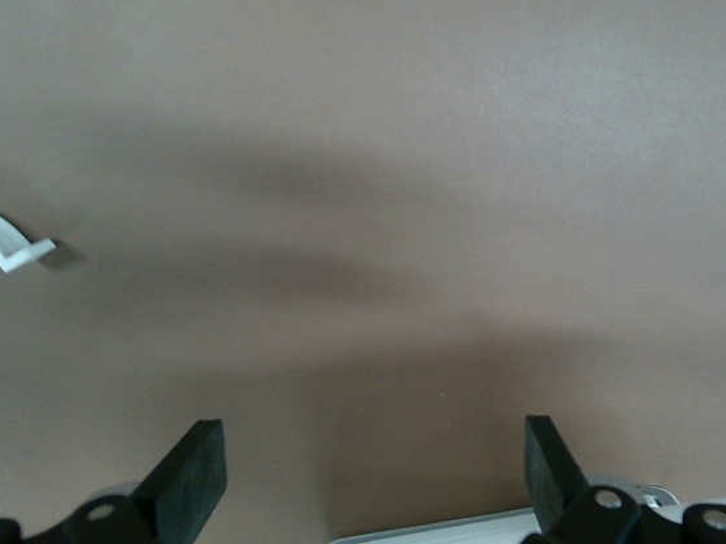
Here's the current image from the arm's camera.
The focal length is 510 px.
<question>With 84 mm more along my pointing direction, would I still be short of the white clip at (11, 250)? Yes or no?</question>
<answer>Yes.</answer>
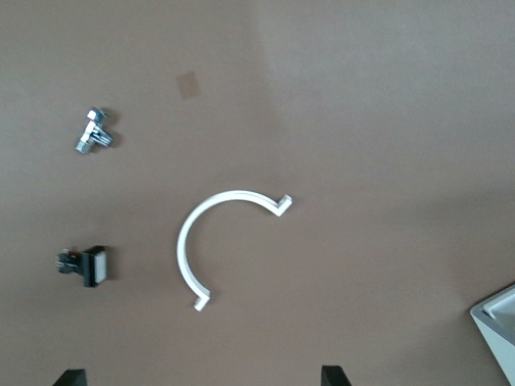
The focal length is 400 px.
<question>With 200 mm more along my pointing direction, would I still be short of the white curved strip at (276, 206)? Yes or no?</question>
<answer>Yes.</answer>
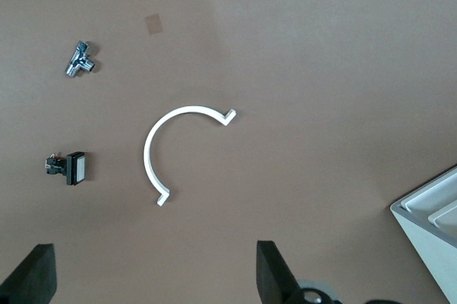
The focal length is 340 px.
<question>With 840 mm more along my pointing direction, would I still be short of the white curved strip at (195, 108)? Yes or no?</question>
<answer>No.</answer>
